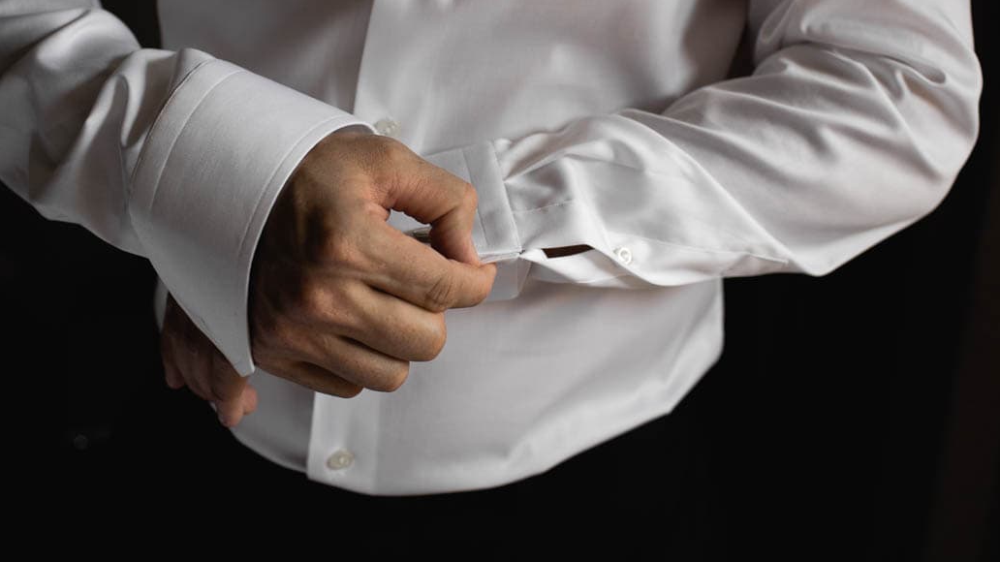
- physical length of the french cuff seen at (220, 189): 12 centimeters
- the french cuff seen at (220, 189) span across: 7 centimeters
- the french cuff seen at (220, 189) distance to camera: 72 centimeters
